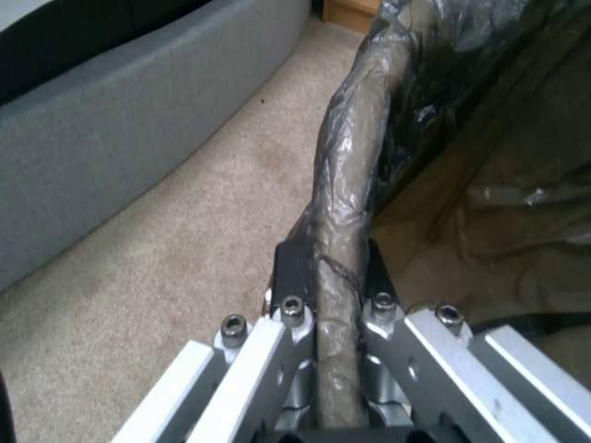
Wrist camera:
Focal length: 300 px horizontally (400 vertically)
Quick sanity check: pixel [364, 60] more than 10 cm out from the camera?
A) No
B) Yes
B
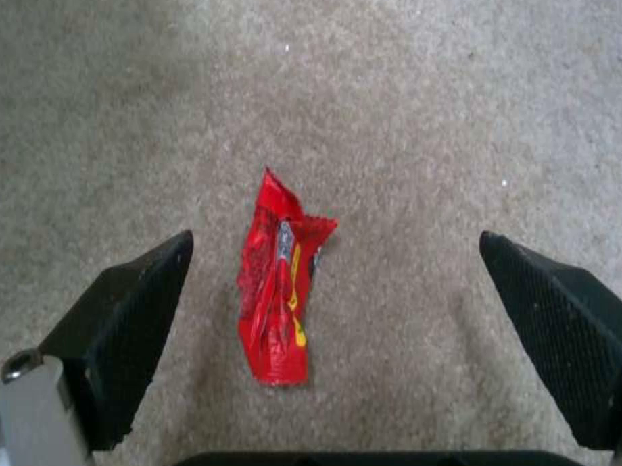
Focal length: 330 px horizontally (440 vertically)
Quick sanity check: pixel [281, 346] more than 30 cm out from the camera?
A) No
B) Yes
A
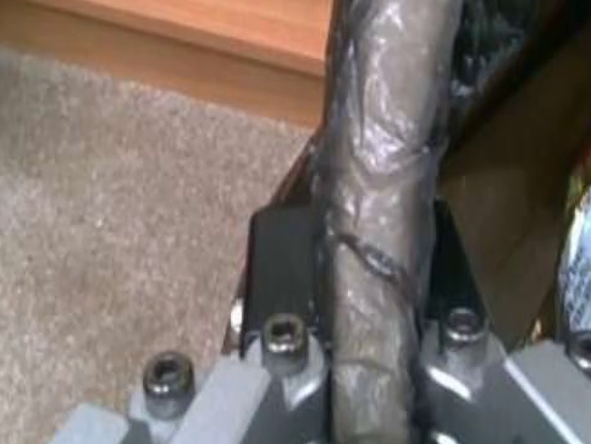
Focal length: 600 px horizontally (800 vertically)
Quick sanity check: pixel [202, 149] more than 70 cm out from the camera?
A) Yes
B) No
B
